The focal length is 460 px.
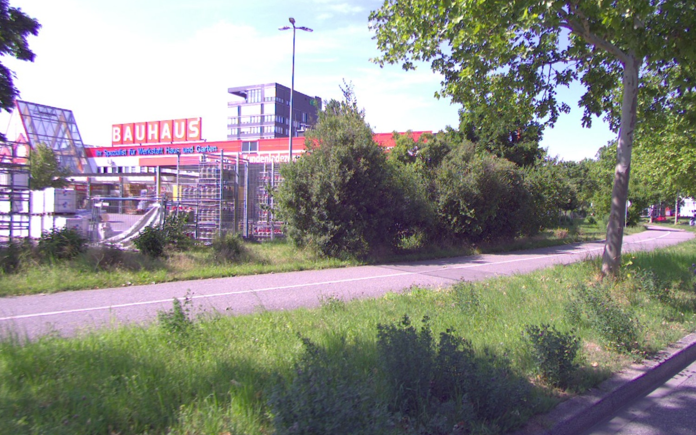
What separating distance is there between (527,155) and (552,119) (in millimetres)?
19462

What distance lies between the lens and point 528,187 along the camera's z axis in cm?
1986

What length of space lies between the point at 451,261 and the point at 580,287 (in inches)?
208

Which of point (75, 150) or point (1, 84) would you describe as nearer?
point (1, 84)

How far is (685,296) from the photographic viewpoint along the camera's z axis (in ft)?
24.5

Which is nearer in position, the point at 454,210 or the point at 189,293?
the point at 189,293

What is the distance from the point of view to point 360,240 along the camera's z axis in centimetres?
1399

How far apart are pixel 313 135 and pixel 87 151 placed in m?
66.7

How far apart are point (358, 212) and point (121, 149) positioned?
6281 cm

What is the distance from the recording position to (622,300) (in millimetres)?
7187

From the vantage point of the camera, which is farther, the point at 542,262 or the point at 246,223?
the point at 246,223

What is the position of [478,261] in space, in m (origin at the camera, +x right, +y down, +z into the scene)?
(3.85, 1.24, 13.35)

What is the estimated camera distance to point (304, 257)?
1179cm

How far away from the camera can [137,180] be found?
5530cm

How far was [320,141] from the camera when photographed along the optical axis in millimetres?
12915

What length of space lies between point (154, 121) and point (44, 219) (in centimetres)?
4423

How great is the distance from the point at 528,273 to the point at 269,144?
152ft

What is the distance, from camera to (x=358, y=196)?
12789 mm

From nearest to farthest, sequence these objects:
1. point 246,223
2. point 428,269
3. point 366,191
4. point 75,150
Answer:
1. point 428,269
2. point 366,191
3. point 246,223
4. point 75,150

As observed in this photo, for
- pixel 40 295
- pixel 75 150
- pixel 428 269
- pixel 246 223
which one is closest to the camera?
pixel 40 295

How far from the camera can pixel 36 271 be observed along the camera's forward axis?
28.1 feet

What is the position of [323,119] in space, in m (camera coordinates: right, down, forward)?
(-0.73, -2.87, 14.13)

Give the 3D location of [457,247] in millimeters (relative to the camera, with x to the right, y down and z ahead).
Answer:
(3899, 1003, 16221)
